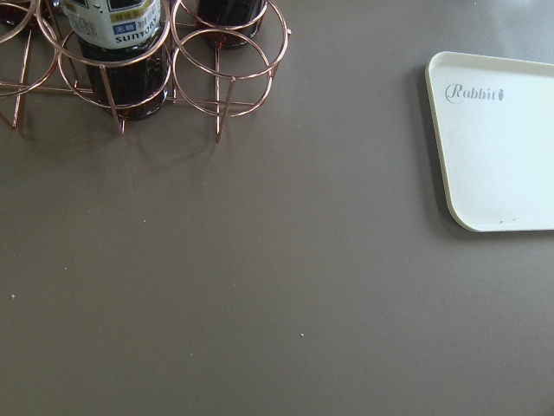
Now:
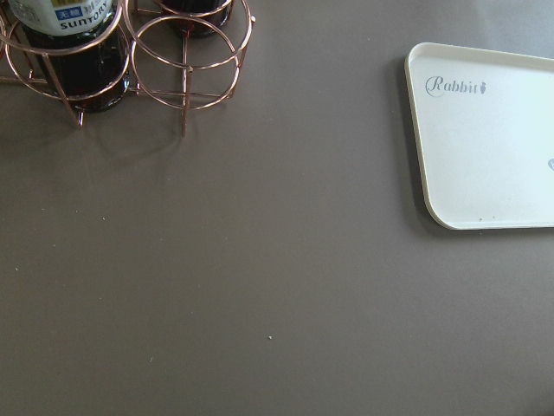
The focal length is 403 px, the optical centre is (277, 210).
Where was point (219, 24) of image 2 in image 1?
[250, 36]
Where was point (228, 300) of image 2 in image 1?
[261, 298]
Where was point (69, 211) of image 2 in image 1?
[112, 213]
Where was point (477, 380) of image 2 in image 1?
[501, 377]
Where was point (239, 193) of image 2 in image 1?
[270, 196]
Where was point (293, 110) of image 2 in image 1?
[320, 117]
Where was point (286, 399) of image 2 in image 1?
[318, 394]
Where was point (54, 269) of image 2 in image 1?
[100, 268]
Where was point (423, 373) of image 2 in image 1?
[449, 371]
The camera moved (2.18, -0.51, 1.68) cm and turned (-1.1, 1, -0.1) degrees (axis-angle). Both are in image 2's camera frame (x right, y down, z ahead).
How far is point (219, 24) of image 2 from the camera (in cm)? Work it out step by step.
Same point in image 1: (250, 36)
Lens distortion: small
With the camera's turn undone = (250, 36) rotated by (1.1, -1, 0.1) degrees = (243, 26)
Parallax in x = 243 - 219 = 24 px
Pixels from centre = 243 - 277 = -34 px
Depth = (focal length * move right - pixels from centre * move ahead) / parallax = (403 * 2.18 - (-34) * 1.68) / 24 = (878.54 - (-57.12)) / 24 = 935.66 / 24 = 39.0 cm
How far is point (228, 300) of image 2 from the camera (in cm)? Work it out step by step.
Same point in image 1: (261, 298)
Lens distortion: small
With the camera's turn undone = (261, 298) rotated by (1.1, -1, 0.1) degrees = (254, 290)
Parallax in x = 254 - 228 = 26 px
Pixels from centre = 254 - 277 = -23 px
Depth = (focal length * move right - pixels from centre * move ahead) / parallax = (403 * 2.18 - (-23) * 1.68) / 26 = (878.54 - (-38.64)) / 26 = 917.18 / 26 = 35.3 cm
